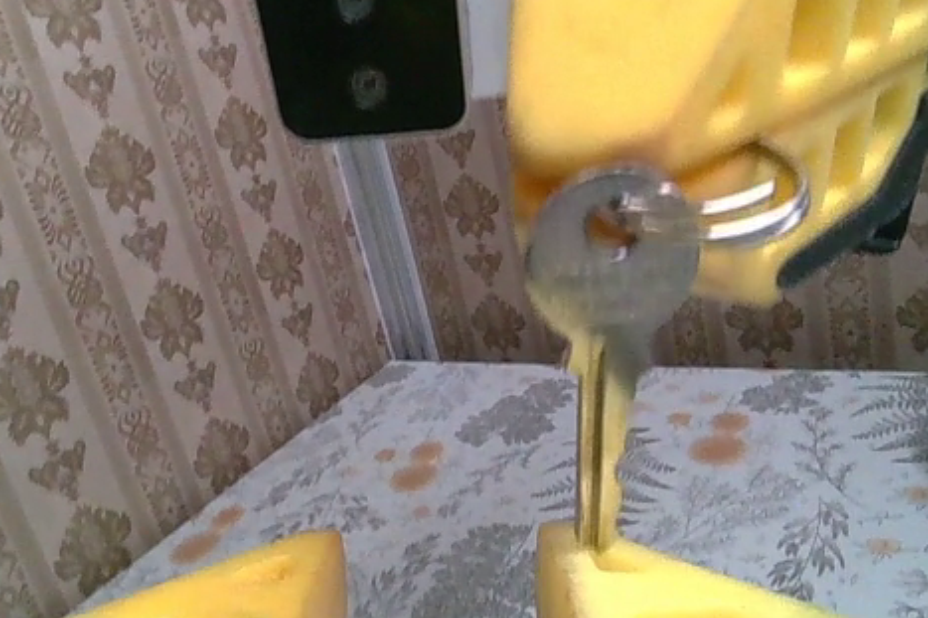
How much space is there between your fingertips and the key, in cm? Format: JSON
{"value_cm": 4.7}
